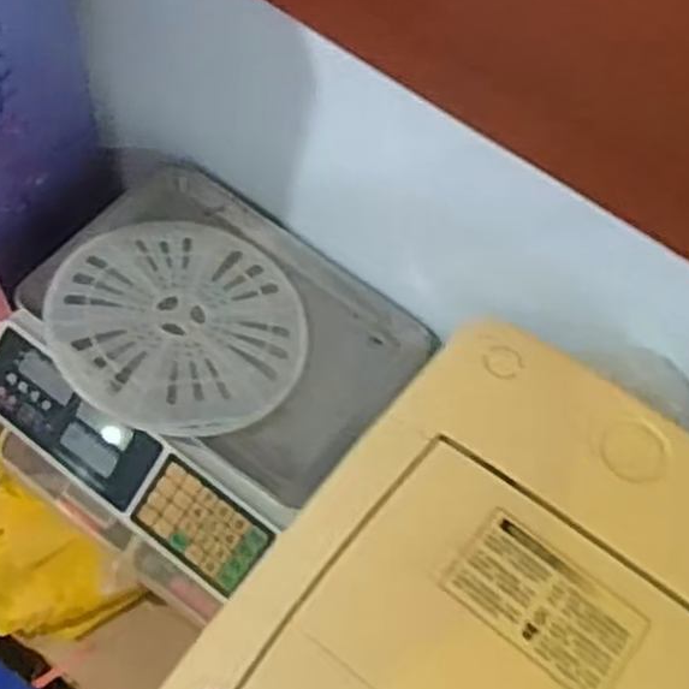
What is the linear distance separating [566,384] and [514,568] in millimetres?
133

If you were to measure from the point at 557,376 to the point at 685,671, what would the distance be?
0.191m

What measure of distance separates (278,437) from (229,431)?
0.151 feet

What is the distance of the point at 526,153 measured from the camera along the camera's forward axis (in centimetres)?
63.7

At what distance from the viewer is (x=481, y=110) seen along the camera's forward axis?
63.1 cm

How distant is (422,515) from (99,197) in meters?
0.557

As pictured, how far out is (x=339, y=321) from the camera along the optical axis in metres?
0.868

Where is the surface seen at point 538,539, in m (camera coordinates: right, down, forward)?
(0.114, 0.117, 0.570)

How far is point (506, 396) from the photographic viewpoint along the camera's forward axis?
2.026 ft

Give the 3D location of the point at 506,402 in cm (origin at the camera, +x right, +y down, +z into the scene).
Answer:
(10.3, 3.8, 61.6)

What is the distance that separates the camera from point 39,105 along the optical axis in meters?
0.790

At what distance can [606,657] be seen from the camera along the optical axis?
1.784 ft

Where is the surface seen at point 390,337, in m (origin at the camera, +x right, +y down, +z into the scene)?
(0.039, -0.007, 0.874)

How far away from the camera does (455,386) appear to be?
61.8cm

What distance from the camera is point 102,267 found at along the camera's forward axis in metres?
0.826

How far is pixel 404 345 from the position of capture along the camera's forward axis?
0.874 meters

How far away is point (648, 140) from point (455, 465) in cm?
22.8

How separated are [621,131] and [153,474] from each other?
18.59 inches
